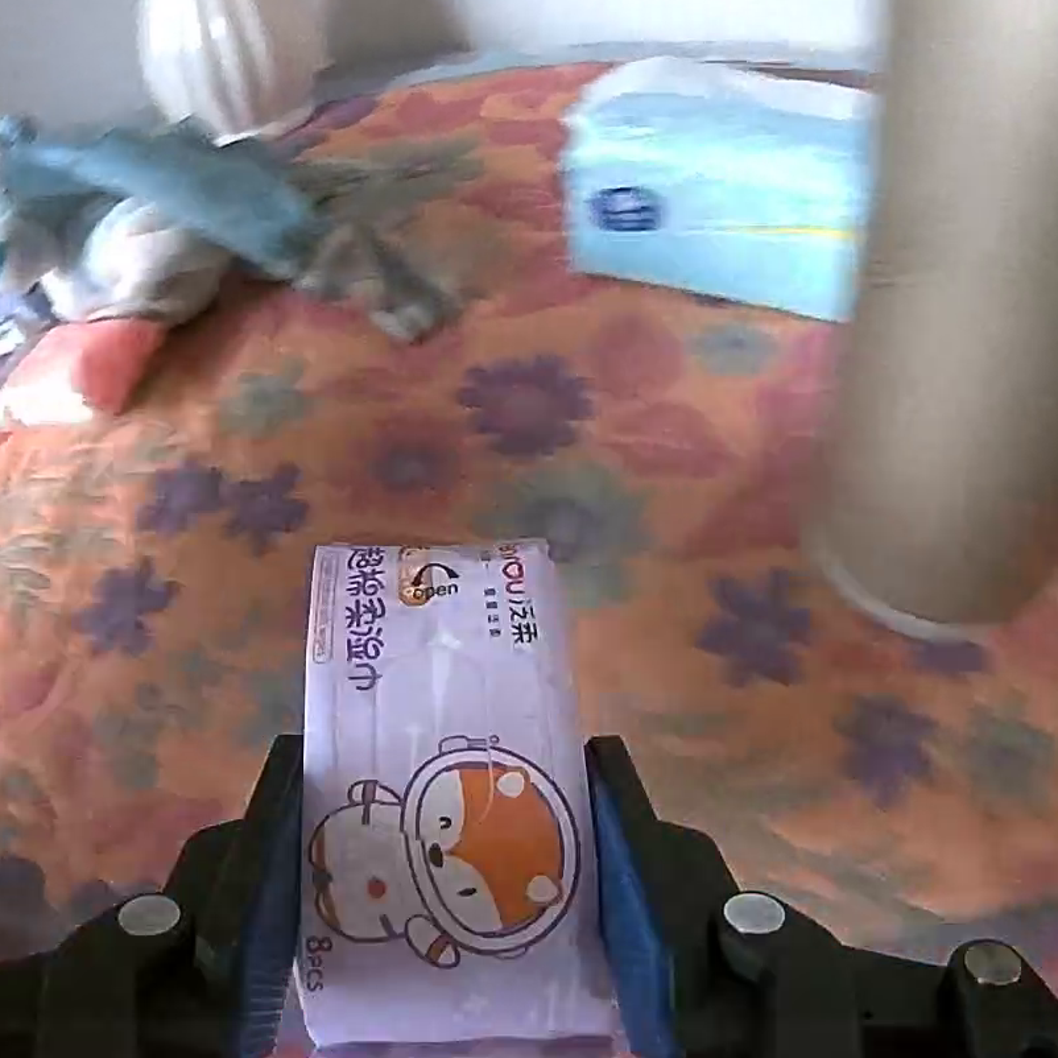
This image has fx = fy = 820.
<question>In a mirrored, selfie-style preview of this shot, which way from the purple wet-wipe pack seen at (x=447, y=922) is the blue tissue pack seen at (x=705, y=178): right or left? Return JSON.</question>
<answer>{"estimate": "left"}</answer>
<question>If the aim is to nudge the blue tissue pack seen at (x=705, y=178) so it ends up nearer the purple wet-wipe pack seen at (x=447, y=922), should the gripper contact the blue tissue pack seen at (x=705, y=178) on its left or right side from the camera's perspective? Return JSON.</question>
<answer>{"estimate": "right"}</answer>
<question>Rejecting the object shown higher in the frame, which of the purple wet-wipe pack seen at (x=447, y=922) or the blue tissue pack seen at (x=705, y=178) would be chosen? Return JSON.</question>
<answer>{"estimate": "the purple wet-wipe pack"}</answer>
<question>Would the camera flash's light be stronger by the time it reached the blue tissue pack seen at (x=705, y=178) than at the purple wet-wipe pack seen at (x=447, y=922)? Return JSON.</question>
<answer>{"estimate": "no"}</answer>
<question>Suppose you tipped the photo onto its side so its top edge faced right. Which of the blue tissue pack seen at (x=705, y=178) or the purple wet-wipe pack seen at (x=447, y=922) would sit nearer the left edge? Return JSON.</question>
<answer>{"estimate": "the purple wet-wipe pack"}</answer>
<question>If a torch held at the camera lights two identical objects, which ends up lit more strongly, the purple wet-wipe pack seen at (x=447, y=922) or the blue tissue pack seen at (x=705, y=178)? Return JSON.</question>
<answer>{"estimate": "the purple wet-wipe pack"}</answer>
